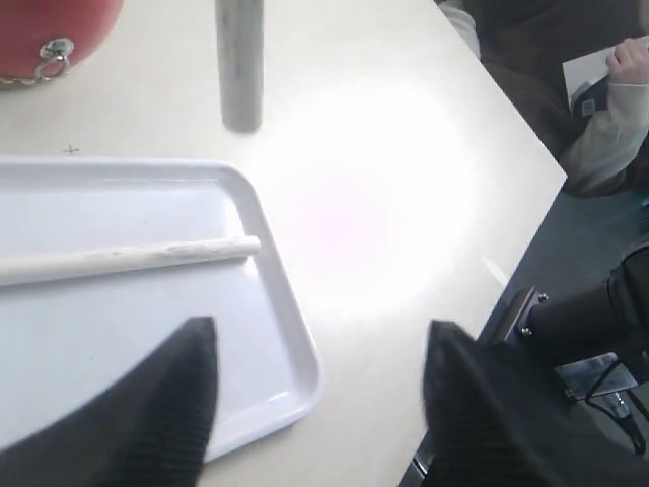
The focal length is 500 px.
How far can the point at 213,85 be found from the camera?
1.413ft

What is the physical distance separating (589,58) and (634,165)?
22.5 cm

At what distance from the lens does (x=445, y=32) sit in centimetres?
81.0

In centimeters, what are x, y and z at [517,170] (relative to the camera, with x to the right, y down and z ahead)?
(27.8, -7.1, 71.6)

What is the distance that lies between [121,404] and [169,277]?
25.3 centimetres

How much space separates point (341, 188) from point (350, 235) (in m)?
0.050

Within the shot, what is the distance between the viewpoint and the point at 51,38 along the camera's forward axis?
28.2 centimetres

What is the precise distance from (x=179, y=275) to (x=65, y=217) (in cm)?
7.6

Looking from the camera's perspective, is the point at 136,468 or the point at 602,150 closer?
the point at 136,468

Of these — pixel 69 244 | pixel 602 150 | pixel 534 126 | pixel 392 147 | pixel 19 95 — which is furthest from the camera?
pixel 534 126

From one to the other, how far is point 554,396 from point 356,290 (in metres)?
0.231

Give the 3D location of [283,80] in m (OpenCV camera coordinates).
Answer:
(-0.039, -0.138, 0.493)

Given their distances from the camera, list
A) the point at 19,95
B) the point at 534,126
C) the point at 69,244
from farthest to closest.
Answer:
1. the point at 534,126
2. the point at 19,95
3. the point at 69,244

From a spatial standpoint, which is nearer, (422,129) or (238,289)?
(238,289)

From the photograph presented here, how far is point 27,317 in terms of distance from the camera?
26.4 cm

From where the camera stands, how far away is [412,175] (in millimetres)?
548

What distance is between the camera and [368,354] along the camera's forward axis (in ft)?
0.317

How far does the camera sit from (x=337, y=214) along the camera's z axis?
0.445 meters

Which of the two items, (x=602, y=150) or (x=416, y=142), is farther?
(x=602, y=150)

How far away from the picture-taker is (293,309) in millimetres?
360

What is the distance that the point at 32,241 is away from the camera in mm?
283

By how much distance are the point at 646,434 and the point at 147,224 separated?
49.4cm

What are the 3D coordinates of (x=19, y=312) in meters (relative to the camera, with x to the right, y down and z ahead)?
(-0.157, 0.048, 0.262)
